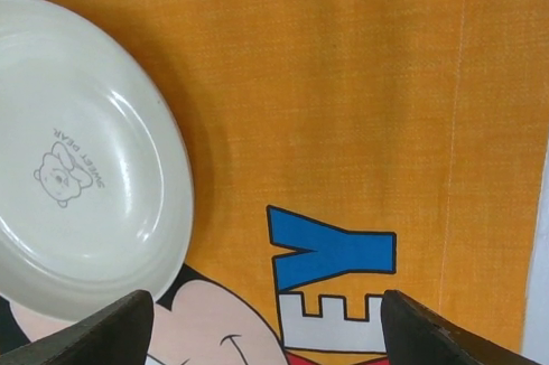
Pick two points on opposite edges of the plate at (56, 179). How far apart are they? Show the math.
Real span ≈ 19.5 cm
Opposite edges: (56, 5), (56, 317)
Apparent span = 317 - 5 = 312 px
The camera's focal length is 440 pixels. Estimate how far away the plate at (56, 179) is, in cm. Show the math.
Depth = focal length × real span / apparent span = 440 × 19.5 / 312 = 27.5 cm
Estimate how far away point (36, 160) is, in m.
0.282
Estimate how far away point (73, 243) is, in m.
0.300
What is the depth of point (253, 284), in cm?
28.1
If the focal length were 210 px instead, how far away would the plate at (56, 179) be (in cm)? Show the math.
Depth = focal length × real span / apparent span = 210 × 19.5 / 312 = 13.1 cm
